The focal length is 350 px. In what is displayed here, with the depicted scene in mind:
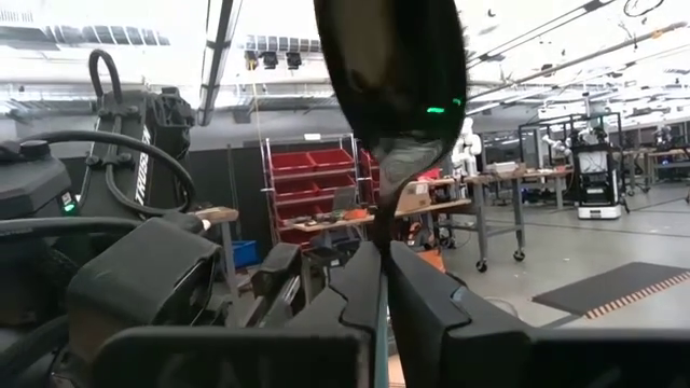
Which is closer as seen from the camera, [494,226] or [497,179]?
[497,179]

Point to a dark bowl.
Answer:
(394, 74)

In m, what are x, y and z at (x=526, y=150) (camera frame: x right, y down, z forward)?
(2.929, -0.738, 5.617)

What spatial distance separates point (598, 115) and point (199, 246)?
675.1cm

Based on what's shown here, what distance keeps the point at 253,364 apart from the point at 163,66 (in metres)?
4.495

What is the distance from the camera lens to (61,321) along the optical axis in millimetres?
165

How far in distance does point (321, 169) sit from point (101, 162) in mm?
3910

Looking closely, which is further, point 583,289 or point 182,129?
point 583,289

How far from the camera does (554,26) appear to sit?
14.149 ft

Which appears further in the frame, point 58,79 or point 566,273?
point 58,79

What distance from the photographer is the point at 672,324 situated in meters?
2.163

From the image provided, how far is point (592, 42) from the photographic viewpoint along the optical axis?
475.9cm

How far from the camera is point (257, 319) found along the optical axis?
190mm

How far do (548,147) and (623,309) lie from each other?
3.809 m

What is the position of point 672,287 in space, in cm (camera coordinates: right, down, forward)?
(253.6, 71.3, 267.4)

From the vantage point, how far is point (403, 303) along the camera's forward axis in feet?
0.269

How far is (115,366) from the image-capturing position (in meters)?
0.035

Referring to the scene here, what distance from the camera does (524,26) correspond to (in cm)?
433.1
